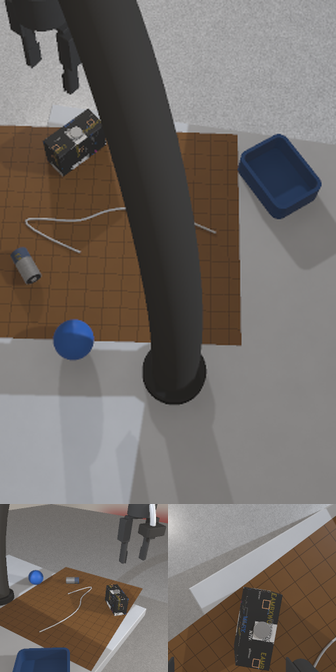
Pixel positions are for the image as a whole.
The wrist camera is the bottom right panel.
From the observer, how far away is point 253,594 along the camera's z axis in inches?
7.74

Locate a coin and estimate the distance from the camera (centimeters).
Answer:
[261, 630], 19.8 centimeters

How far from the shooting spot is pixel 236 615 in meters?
0.256

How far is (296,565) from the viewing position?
264 millimetres

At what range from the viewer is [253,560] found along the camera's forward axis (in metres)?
0.255

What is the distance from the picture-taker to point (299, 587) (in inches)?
10.50

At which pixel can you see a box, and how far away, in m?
[254,614], 0.198 m

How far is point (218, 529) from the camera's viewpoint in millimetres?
847

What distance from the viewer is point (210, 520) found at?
839mm

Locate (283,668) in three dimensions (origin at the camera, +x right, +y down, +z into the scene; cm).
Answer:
(4.6, 12.2, 27.1)

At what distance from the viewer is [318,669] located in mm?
278

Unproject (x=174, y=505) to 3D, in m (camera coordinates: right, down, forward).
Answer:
(-0.389, -0.417, 0.809)

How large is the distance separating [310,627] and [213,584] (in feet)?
0.517
